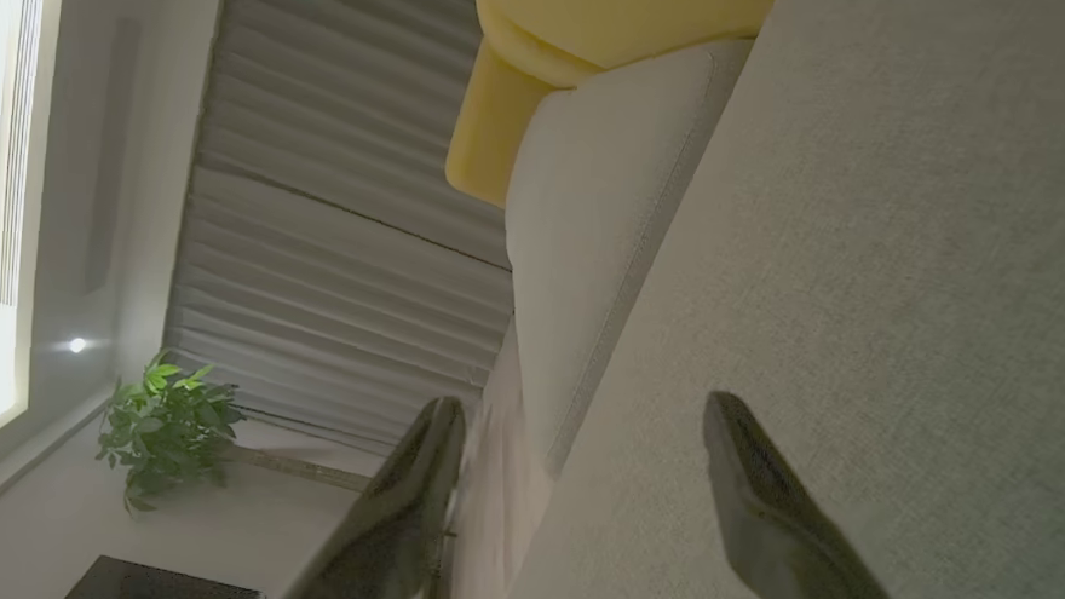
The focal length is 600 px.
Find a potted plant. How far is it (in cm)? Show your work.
Pixel: (168, 435)
Opposite edges: (146, 510), (186, 376)
Apparent span = sqrt((186 - 146)**2 + (510 - 376)**2) = 140 px
Real span ~ 76.3 cm
Distance from the camera = focal length * real span / apparent span = 600 * 76.3 / 140 = 327.0 cm
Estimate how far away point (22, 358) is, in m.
2.942
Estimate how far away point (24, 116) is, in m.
2.520
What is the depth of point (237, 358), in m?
4.021
